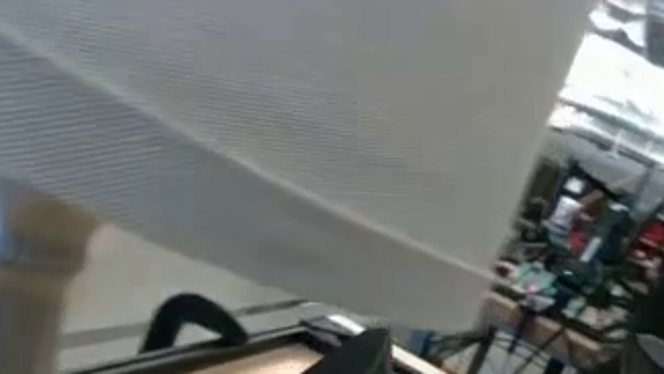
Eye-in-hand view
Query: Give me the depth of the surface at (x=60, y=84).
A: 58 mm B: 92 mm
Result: B
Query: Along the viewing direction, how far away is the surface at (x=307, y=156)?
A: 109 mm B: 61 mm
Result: A
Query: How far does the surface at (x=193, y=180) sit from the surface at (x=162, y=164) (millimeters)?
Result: 5 mm
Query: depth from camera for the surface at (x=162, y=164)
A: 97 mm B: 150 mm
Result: A
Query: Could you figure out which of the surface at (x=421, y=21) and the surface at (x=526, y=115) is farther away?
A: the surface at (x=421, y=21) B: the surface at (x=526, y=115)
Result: B
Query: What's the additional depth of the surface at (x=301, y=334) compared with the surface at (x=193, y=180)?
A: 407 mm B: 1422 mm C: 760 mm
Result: C
